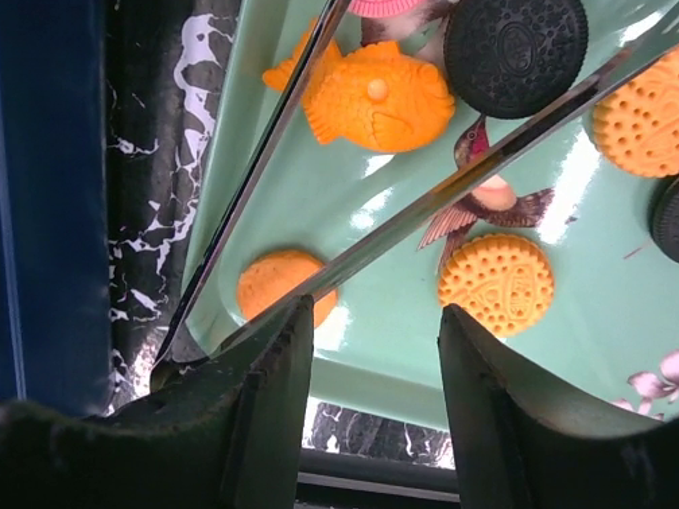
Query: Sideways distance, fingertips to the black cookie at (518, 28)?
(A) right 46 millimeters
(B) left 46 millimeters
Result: A
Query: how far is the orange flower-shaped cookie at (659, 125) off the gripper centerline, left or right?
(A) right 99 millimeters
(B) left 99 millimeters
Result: A
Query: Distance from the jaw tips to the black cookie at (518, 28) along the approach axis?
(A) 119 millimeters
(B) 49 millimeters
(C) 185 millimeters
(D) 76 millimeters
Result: D
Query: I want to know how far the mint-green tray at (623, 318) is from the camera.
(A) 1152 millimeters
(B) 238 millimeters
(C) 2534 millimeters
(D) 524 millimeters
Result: B
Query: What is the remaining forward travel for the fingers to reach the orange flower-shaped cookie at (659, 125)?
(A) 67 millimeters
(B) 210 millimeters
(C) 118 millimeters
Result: A
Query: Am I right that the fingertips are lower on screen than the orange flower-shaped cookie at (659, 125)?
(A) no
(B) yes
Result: B
